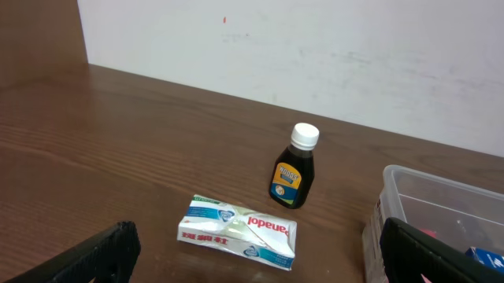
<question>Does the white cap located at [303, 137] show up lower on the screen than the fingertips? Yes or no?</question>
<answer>No.</answer>
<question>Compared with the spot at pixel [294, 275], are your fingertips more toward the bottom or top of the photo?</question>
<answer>Top.</answer>
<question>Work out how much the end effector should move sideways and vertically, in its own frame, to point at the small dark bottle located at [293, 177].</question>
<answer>4.8 centimetres right, 10.5 centimetres down.</answer>
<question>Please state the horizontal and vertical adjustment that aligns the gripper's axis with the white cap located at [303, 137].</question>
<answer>5.6 centimetres right, 5.1 centimetres down.</answer>
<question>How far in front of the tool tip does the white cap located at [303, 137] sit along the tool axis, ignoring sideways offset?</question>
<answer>~19.1 centimetres.</answer>
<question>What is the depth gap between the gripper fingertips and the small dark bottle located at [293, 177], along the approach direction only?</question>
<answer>~19.3 centimetres.</answer>
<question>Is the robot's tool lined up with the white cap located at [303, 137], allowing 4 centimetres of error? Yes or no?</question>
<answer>No.</answer>
